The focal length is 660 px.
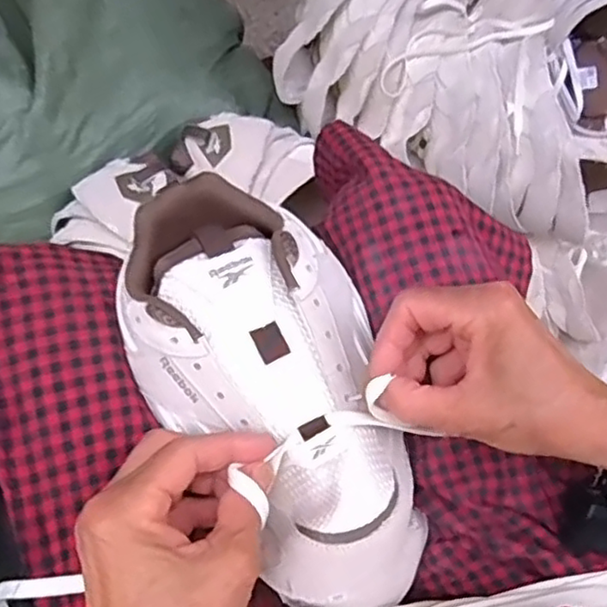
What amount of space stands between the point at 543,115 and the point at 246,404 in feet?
1.728

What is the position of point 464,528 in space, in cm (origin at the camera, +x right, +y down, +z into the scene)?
(9.2, 12.9, 35.4)

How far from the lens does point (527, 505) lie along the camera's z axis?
13.71 inches

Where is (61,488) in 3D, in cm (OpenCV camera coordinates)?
(-12.0, 9.6, 34.7)

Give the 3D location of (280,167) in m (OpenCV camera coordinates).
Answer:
(-0.017, -0.140, 0.760)

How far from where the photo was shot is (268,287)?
366 millimetres

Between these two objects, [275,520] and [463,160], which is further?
[463,160]

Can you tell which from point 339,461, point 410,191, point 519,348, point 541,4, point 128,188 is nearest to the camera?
point 519,348

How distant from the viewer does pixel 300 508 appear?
34.8 cm

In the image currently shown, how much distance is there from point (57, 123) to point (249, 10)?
2.142 feet

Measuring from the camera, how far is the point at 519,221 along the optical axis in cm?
74.2

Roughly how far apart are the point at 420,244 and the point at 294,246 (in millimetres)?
80

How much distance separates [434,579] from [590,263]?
2.122 ft

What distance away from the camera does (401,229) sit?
40.3 centimetres

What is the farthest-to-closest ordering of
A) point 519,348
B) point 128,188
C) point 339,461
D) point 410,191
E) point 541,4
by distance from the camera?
1. point 541,4
2. point 128,188
3. point 410,191
4. point 339,461
5. point 519,348

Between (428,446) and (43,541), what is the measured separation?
207mm

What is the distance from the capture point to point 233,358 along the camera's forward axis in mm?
355

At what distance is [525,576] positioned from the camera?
0.339 meters

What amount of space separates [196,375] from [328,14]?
582 mm

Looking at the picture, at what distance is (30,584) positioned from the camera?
335 mm

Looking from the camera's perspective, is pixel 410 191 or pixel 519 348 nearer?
pixel 519 348

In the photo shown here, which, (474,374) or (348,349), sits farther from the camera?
(348,349)

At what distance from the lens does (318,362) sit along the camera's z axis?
13.98 inches
